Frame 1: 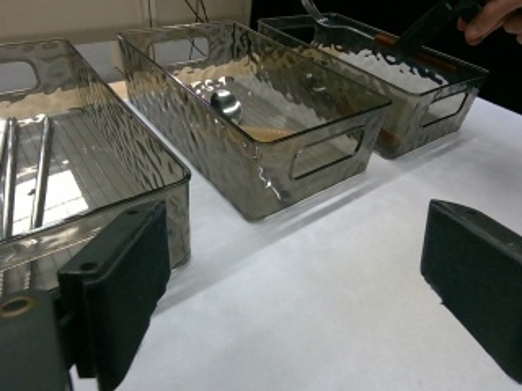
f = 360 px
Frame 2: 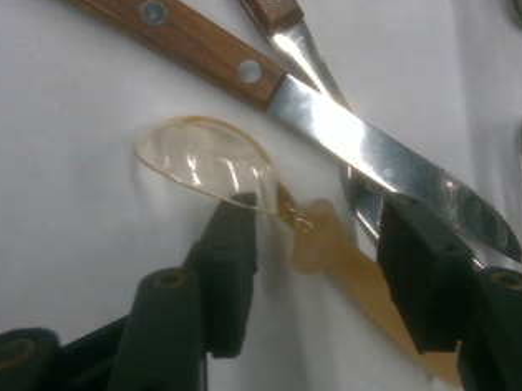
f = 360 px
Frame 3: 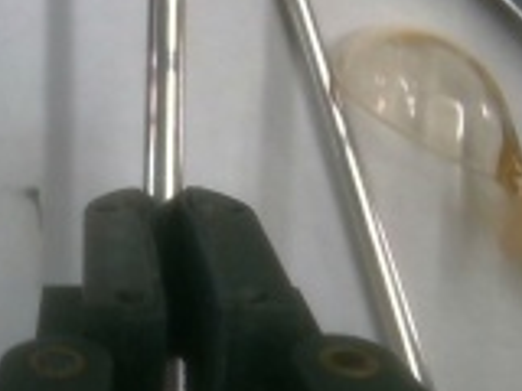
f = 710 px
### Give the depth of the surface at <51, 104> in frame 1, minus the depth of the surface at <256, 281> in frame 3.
11.8 inches

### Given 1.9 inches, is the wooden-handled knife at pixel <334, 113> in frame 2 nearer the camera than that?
No

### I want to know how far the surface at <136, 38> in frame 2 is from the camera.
About 3.8 inches

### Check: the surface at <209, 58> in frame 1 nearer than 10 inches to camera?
No

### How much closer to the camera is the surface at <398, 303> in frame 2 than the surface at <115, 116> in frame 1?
8.4 inches

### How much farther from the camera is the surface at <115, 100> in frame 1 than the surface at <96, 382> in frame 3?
8.5 inches

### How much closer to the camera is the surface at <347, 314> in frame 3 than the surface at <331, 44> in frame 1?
15.9 inches

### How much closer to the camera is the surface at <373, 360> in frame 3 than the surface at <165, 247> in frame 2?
1.2 inches

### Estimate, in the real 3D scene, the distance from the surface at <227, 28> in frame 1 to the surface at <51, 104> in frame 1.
About 9.2 inches

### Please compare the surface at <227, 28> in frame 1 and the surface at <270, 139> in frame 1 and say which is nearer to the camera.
The surface at <270, 139> in frame 1

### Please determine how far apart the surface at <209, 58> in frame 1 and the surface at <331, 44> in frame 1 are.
About 8.5 inches

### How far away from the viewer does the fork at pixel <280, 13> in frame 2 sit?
About 3.9 inches

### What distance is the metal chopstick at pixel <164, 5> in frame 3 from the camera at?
About 4.2 inches

